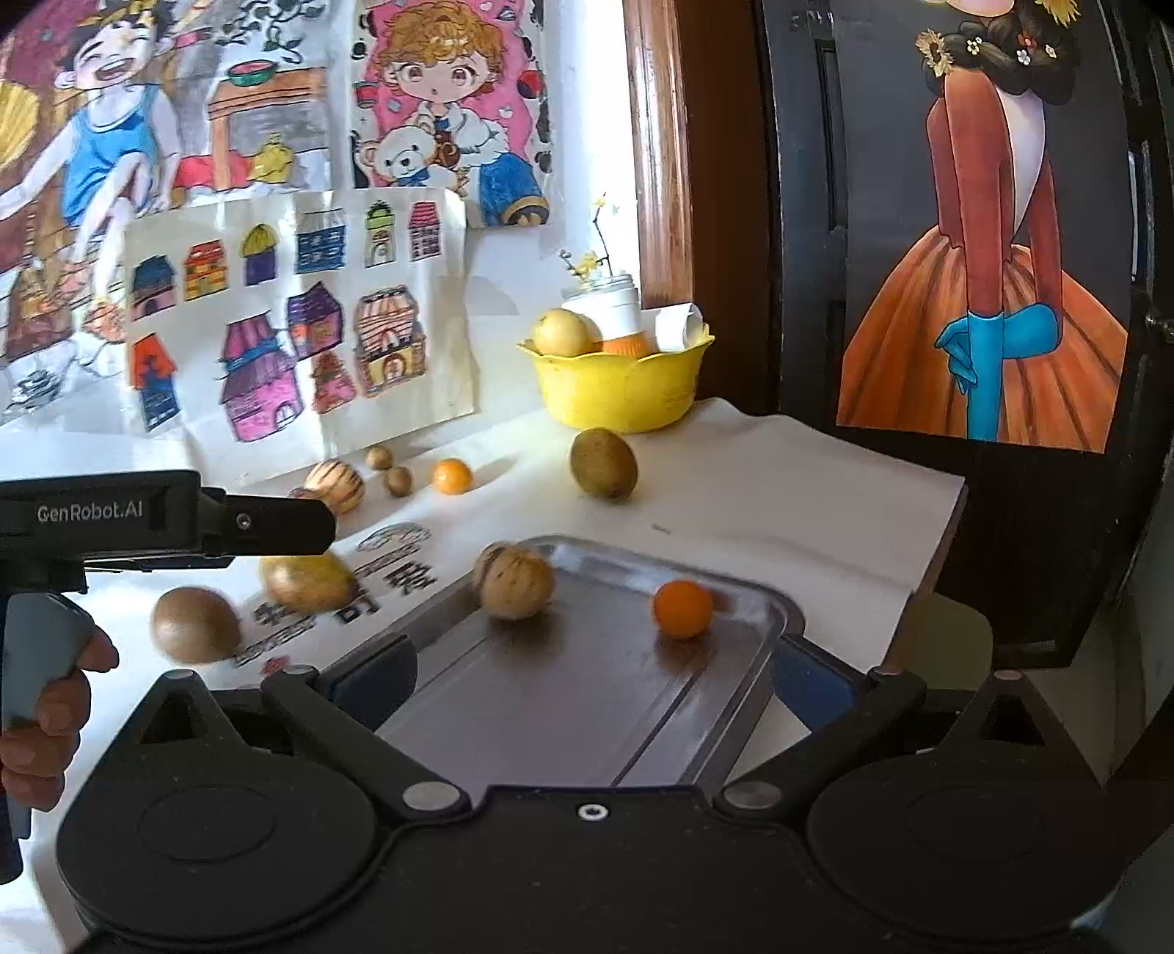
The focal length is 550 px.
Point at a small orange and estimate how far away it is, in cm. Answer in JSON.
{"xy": [682, 607], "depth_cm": 28.1}
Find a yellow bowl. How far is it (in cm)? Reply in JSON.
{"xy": [617, 392], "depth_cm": 51.8}
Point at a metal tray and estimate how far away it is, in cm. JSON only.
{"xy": [572, 697], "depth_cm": 25.6}
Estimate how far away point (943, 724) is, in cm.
7.0
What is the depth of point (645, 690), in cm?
25.6
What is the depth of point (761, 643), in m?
0.274
